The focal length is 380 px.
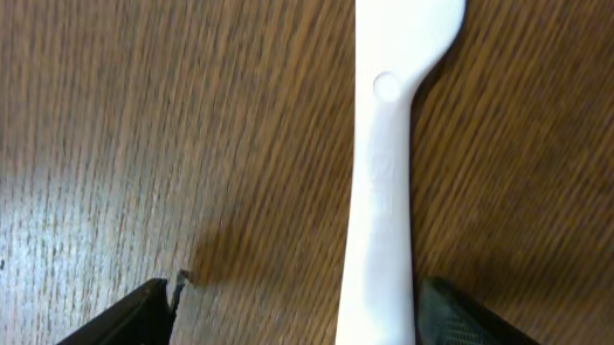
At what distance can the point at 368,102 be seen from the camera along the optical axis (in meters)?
0.085

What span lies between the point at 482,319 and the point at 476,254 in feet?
0.097

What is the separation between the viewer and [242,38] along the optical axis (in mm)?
85

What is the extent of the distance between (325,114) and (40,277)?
9.2cm

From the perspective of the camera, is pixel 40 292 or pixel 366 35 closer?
pixel 366 35

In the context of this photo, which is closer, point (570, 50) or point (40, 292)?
point (570, 50)

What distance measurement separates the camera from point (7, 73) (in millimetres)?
90

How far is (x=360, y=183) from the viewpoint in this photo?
9.1 centimetres

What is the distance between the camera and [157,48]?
0.283ft

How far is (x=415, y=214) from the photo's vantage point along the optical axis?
9.5cm

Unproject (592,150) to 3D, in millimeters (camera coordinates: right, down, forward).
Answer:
(66, -5, 89)

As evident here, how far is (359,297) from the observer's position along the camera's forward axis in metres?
0.099

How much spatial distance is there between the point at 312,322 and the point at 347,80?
2.57 inches

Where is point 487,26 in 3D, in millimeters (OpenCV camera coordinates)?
(39, -32, 82)

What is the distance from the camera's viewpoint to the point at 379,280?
0.320ft

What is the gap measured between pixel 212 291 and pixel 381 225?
0.049 metres

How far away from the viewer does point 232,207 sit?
9.7 centimetres

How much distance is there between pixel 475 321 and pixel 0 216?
11.8 cm

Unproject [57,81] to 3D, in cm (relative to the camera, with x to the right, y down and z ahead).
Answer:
(-6.0, -2.2, 8.9)
